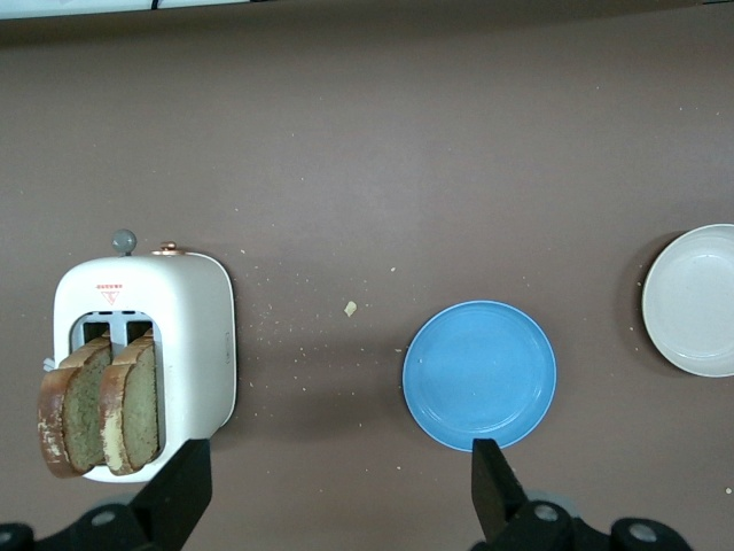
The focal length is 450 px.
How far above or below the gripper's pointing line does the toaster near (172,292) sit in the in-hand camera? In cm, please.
Up: 2.8 centimeters
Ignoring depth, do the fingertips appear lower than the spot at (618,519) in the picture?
No
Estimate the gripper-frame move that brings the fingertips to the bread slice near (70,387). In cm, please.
Left: 23.9 centimeters, down: 4.4 centimeters, forward: 19.7 centimeters
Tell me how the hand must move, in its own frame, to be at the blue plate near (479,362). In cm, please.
Right: 15.3 centimeters, down: 8.1 centimeters, forward: 41.3 centimeters
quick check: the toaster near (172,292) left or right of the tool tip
Left
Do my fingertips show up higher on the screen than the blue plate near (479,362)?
No
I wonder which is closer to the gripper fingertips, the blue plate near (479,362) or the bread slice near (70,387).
The bread slice
